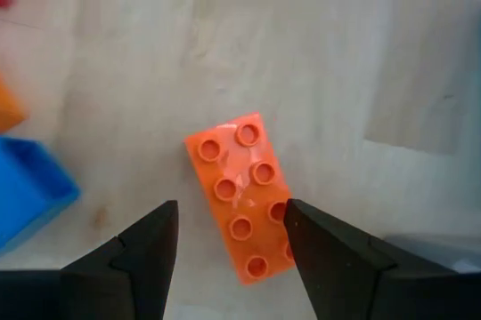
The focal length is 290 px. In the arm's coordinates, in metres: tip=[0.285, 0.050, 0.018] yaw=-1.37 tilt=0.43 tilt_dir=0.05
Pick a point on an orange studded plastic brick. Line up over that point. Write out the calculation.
Orange studded plastic brick: at (231, 151)
Spot straight below the gripper: (229, 209)
Offset right in the image ~ 0.001 m
Offset up in the image ~ 0.023 m
Image right, in the arm's axes = (cos(yaw), sin(yaw)) = (cos(-1.37), sin(-1.37)) = (0.199, -0.980)
Image up, in the arm's axes = (-sin(yaw), cos(yaw)) = (0.980, 0.199)
Move = offset right * image right + offset up * image up = 0.001 * (0.199, -0.980) + 0.023 * (0.980, 0.199) = (0.023, 0.004) m
Goal = tip + move = (0.285, 0.050) + (0.023, 0.004) = (0.308, 0.054) m
Length of the move = sqrt(0.023**2 + 0.004**2) = 0.023 m
Lined up to begin with (within 0.02 m)? 0.023 >= 0.02, so no
